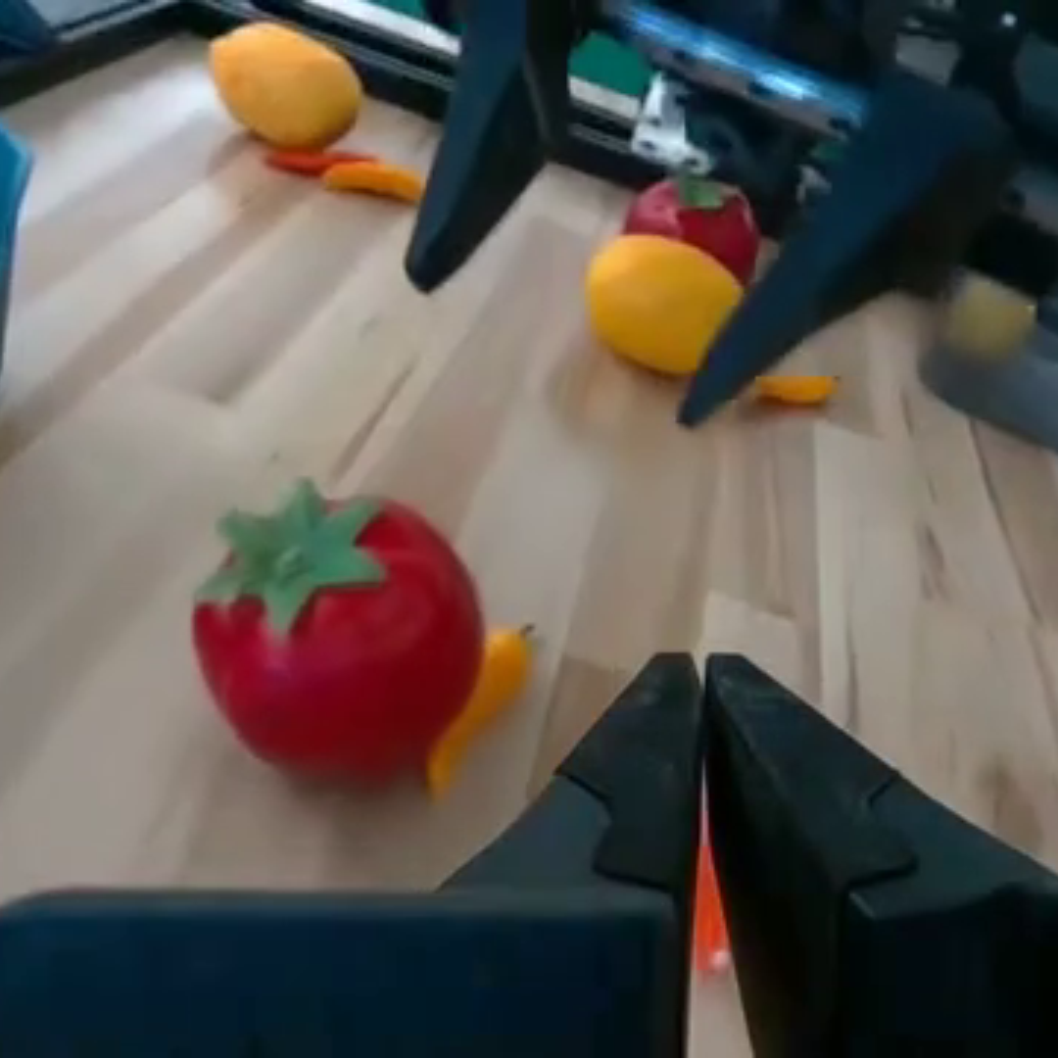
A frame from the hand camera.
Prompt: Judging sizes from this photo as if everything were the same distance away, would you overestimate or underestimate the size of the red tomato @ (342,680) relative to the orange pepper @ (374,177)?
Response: overestimate

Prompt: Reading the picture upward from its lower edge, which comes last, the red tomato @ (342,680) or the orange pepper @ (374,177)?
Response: the orange pepper

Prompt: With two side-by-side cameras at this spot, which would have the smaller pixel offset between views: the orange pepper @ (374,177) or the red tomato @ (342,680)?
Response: the orange pepper

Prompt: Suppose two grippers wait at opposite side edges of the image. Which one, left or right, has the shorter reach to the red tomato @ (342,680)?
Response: left

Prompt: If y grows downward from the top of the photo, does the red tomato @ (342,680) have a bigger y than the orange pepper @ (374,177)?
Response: yes

